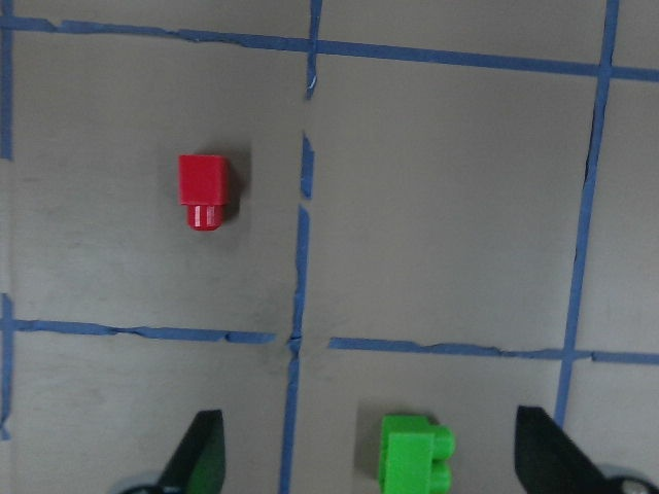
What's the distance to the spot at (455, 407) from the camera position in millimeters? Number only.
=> 420
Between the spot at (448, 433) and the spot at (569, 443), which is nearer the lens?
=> spot at (569, 443)
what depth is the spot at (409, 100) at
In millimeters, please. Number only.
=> 385
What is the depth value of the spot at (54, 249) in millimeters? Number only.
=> 388
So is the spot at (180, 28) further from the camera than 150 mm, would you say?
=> Yes
